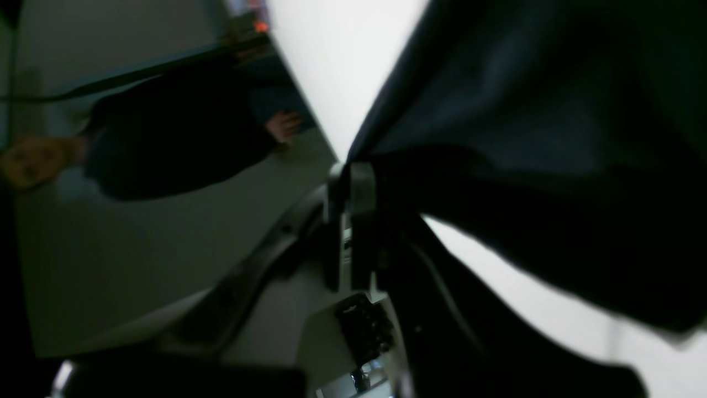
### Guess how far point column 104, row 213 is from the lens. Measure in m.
Point column 104, row 213 sits about 1.981 metres away.

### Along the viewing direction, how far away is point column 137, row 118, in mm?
971 millimetres, roughly.

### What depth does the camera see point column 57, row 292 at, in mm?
The camera is 1947 millimetres from point column 57, row 292.

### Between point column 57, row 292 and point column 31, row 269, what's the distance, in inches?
That's roughly 9.5 inches.

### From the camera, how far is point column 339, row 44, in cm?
The camera is 33.5 centimetres from point column 339, row 44.

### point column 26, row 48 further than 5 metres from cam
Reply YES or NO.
NO

